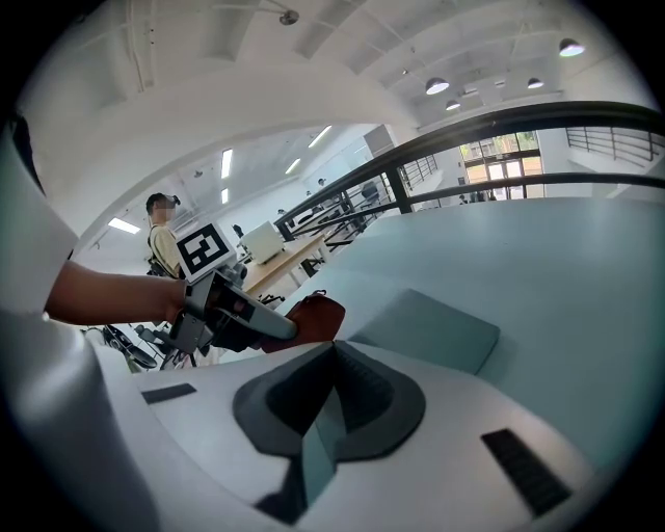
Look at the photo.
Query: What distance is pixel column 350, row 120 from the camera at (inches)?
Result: 99.4 in from the camera.
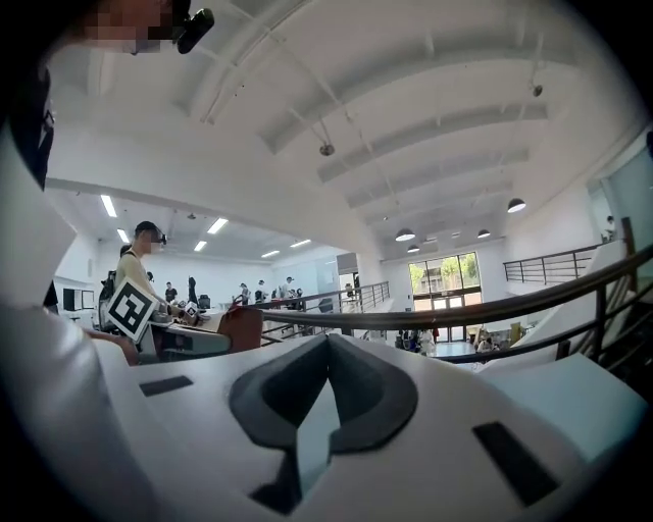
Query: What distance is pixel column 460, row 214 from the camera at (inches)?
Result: 173.0 in from the camera.
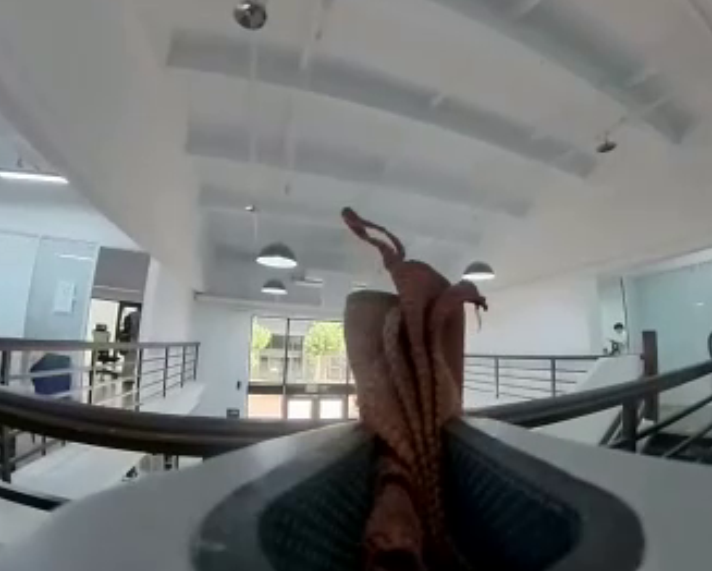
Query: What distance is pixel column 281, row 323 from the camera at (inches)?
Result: 269.3 in from the camera.
